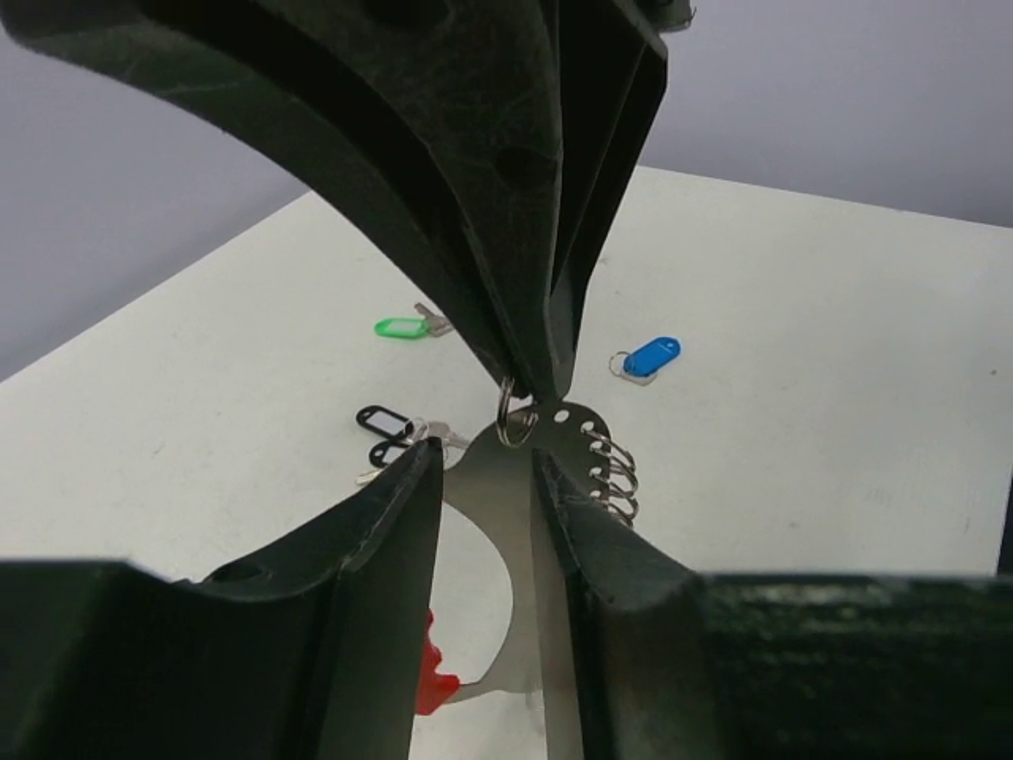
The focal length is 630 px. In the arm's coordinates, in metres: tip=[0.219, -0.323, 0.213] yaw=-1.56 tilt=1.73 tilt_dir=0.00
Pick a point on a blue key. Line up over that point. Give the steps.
Blue key: at (659, 352)
Where the gripper would land: (482, 458)
Gap right in the image: about 0.094 m
Gap up in the image: about 0.258 m
Image right, in the arm's axes = (cos(yaw), sin(yaw)) = (cos(-1.56), sin(-1.56)) = (0.011, -1.000)
Image up, in the arm's axes = (-sin(yaw), cos(yaw)) = (1.000, 0.011)
Move = gap right * image right + gap up * image up = 0.094 * (0.011, -1.000) + 0.258 * (1.000, 0.011) = (0.259, -0.091) m
Goal = tip + move = (0.219, -0.323) + (0.259, -0.091) = (0.478, -0.414) m
Distance to move = sqrt(0.259^2 + (-0.091)^2) = 0.275 m
Already lined up (within 0.02 m)? 0.275 >= 0.02, so no
